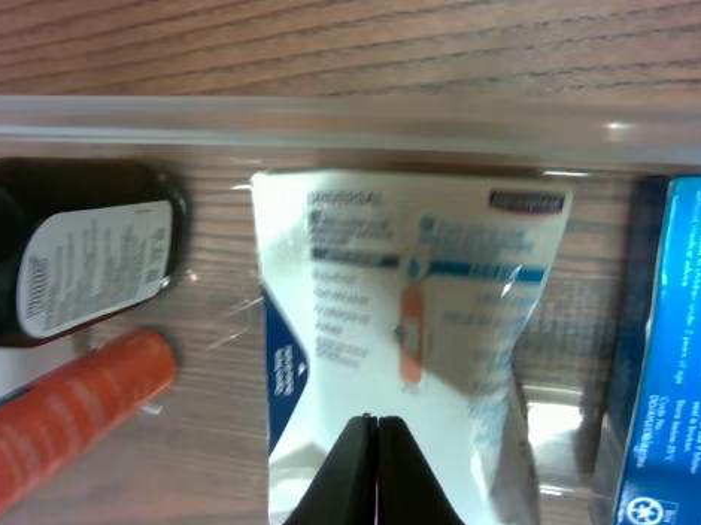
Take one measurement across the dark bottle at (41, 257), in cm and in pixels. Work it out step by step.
True size: about 4.9 cm
Endpoints: (41, 158), (41, 342)
Size in the image = 342 - 158 = 184 px
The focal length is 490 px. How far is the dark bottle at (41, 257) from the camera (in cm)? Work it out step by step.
Distance from the camera = focal length * true size / size in the image = 490 * 4.9 / 184 = 13.0 cm
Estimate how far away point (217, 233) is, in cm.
18.0
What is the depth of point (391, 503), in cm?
6.1
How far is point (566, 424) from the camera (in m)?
0.168
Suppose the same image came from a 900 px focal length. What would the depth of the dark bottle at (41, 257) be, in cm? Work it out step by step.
Distance from the camera = focal length * true size / size in the image = 900 * 4.9 / 184 = 24.0 cm
